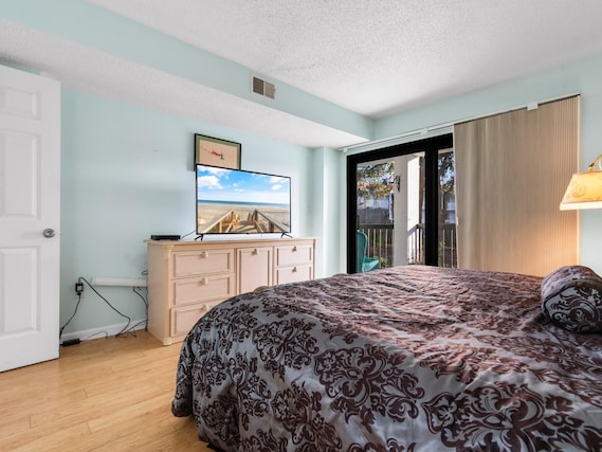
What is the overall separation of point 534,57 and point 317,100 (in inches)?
73.8

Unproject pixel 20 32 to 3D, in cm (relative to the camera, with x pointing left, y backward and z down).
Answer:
(162, -176, -112)

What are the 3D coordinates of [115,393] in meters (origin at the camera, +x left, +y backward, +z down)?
(1.07, -1.75, 0.96)

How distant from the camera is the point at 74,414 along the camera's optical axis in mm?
1547

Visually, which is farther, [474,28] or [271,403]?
[474,28]

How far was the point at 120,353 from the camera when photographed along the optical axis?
232 cm

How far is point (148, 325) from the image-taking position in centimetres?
284

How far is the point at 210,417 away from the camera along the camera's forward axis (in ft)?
3.96

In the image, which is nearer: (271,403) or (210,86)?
(271,403)

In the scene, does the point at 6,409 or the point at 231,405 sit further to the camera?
the point at 6,409

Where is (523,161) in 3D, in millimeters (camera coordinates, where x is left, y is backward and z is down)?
(-1984, -2664, -576)

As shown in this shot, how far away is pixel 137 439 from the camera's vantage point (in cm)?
137

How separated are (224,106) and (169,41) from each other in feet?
2.17

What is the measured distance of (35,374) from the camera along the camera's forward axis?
6.45 feet

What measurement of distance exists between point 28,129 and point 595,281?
310cm

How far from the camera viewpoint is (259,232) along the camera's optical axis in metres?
3.42

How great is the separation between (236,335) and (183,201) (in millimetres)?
2321

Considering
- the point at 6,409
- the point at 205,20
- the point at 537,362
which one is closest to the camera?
the point at 537,362

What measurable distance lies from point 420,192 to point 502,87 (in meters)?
1.28

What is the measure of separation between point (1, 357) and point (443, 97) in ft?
14.0

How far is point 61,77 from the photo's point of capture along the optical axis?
2285 mm

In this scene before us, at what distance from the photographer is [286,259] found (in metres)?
3.39

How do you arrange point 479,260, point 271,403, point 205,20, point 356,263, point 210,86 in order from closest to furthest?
point 271,403 → point 205,20 → point 210,86 → point 479,260 → point 356,263
